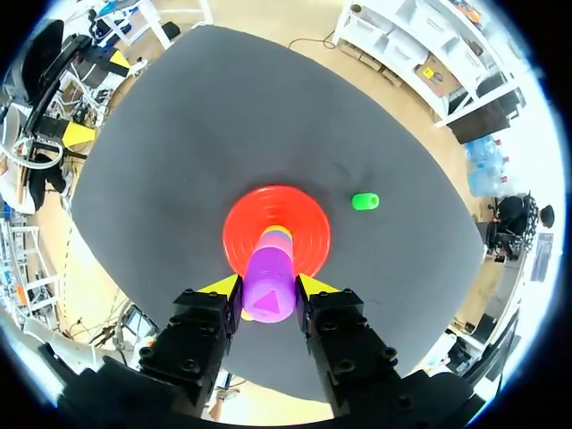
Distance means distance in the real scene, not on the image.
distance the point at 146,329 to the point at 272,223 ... 106.5 centimeters
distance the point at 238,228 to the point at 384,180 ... 27.6 centimeters
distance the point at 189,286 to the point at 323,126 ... 38.2 centimeters
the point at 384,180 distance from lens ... 31.1 centimeters
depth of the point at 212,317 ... 7.1 centimeters
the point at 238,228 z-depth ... 28.5 centimeters
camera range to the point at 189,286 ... 30.4 centimeters
